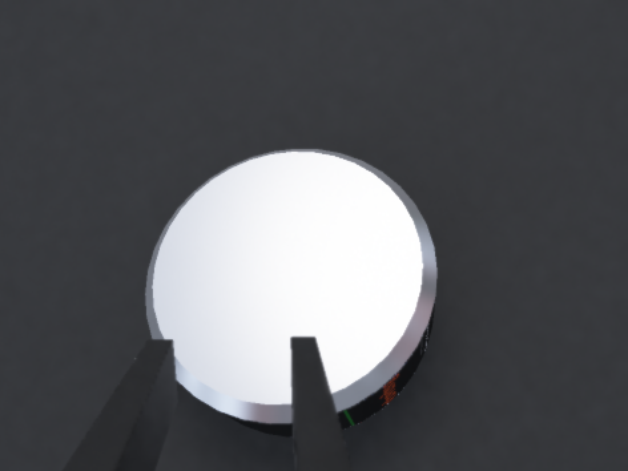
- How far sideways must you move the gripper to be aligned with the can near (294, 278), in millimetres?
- Right 14 mm
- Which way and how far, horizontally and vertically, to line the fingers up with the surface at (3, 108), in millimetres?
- Left 118 mm, up 49 mm
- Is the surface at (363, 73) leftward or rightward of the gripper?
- Right
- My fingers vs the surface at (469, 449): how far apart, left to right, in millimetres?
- Right 63 mm
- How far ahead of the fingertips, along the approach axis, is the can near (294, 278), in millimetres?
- About 46 mm
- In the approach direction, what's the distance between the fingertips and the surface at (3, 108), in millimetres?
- About 168 mm
